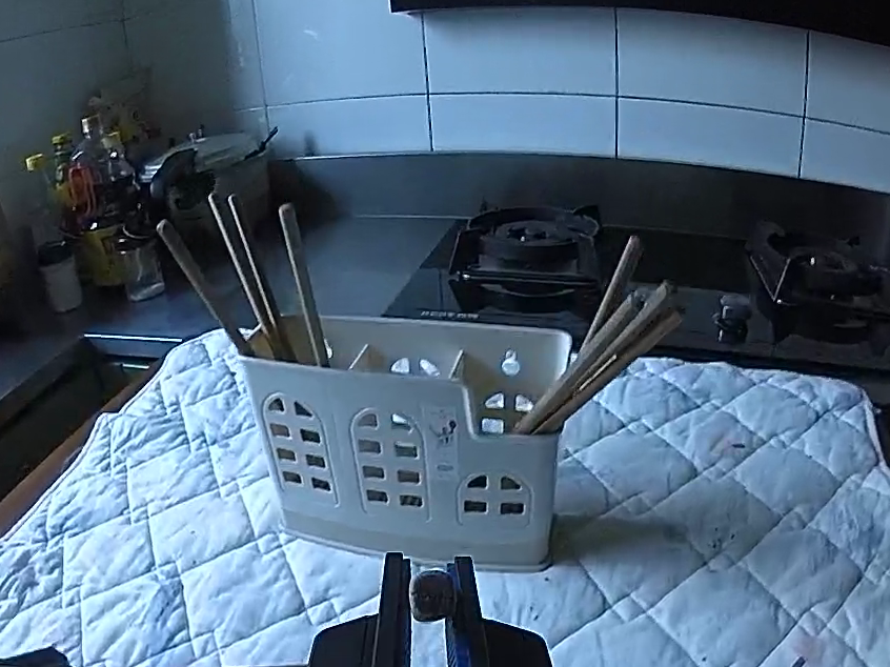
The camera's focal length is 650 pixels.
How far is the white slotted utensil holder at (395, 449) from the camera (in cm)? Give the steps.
Physical span ≈ 18.4 cm
Edges: (258, 426), (557, 452)
Span in the image = sqrt((557 - 258)^2 + (452 - 426)^2) = 300 px
Depth = focal length * physical span / span in the image = 650 * 18.4 / 300 = 39.9 cm
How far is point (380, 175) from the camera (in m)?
1.121
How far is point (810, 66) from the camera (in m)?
0.805
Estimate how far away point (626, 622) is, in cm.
36.4
